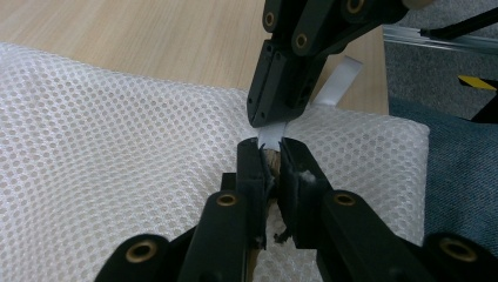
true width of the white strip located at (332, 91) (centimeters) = 1
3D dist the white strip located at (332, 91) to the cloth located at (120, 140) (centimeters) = 11
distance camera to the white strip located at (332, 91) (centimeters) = 13
